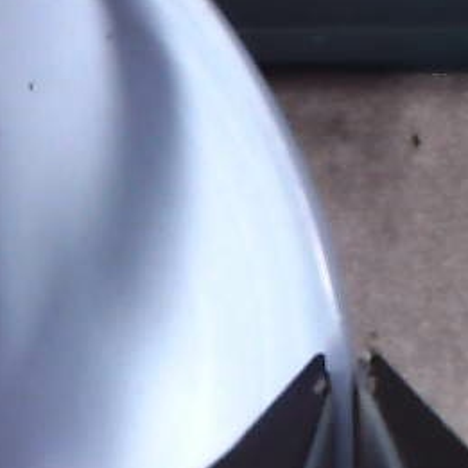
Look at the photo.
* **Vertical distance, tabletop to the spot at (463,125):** 0.0 centimeters
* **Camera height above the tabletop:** 22.6 centimeters
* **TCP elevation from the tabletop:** 11.3 centimeters
